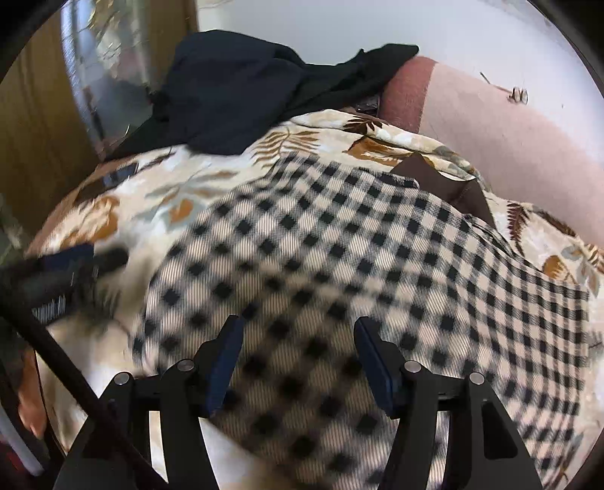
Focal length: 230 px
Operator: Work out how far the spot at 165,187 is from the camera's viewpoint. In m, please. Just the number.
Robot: 0.297
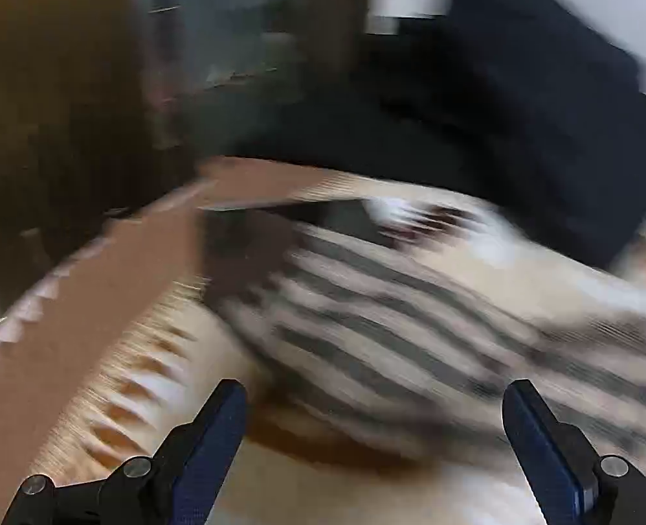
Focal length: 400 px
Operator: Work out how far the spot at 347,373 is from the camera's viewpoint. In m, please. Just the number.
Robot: 0.222
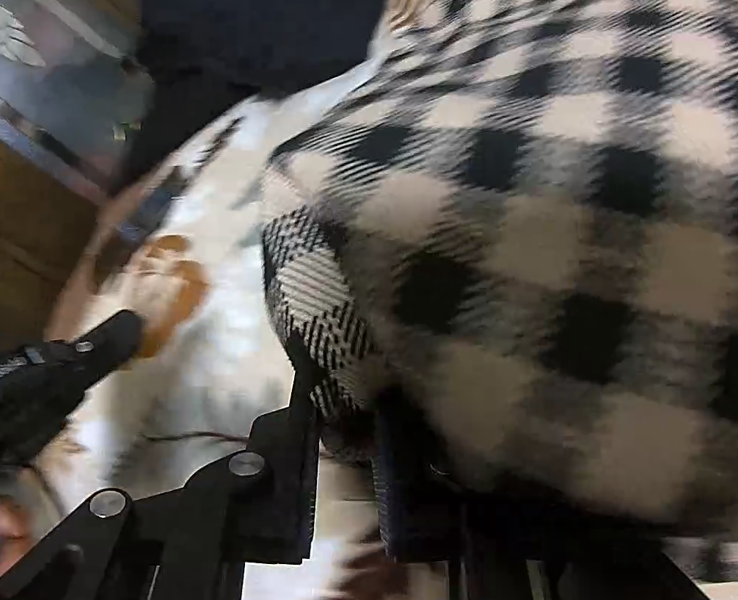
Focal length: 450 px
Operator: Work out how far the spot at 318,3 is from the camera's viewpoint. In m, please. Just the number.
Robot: 0.315
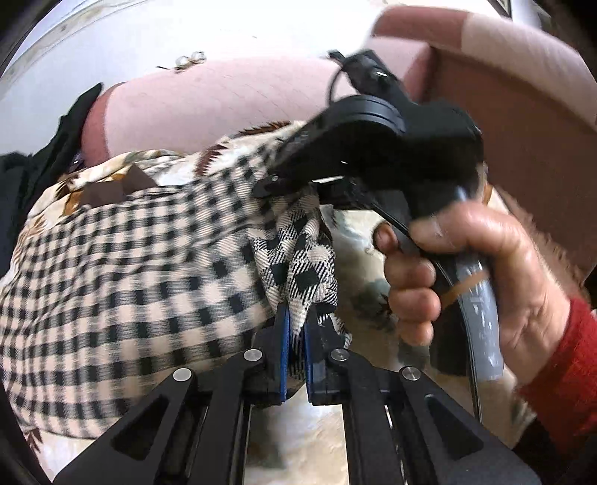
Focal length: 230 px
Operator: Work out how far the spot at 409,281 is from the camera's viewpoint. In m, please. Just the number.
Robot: 0.110
